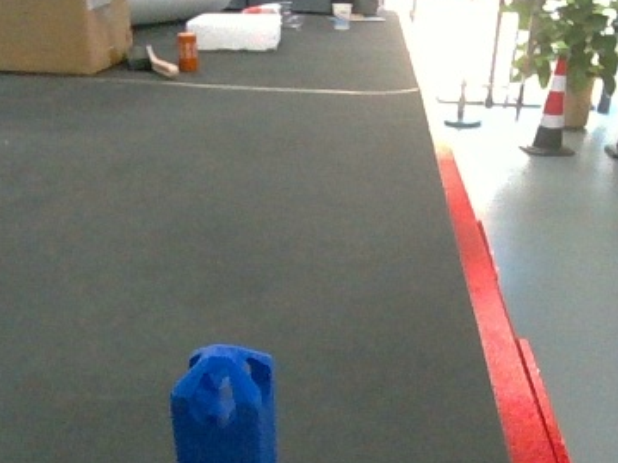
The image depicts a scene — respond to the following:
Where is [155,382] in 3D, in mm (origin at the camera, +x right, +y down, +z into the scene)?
(-107, 106, 476)

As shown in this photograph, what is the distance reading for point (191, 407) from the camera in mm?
328

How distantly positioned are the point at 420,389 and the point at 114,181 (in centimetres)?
56.8

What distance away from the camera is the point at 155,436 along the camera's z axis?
42.1 centimetres

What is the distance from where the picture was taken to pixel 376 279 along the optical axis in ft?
2.110

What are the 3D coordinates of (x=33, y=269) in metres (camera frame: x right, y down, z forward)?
(-0.258, 0.036, 0.651)

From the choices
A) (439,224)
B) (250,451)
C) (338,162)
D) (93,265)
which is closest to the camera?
(250,451)

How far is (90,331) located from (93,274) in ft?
0.358

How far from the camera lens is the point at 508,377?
1.627 feet

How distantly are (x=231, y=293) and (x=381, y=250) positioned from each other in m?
0.176

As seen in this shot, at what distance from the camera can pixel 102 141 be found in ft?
3.499

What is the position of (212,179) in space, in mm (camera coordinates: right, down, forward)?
(-125, -66, 911)

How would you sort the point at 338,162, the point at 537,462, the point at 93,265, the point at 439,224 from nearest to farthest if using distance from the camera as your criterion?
the point at 537,462, the point at 93,265, the point at 439,224, the point at 338,162

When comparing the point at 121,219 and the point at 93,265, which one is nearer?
the point at 93,265

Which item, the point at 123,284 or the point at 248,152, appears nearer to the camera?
the point at 123,284

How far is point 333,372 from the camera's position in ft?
1.616

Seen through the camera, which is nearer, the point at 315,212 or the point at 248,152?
the point at 315,212

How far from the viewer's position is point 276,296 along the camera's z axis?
0.605 metres

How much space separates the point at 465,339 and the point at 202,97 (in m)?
0.964

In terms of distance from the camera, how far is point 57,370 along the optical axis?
19.25 inches

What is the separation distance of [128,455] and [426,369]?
0.219 metres

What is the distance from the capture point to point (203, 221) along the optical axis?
780 mm

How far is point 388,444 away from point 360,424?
0.026 m
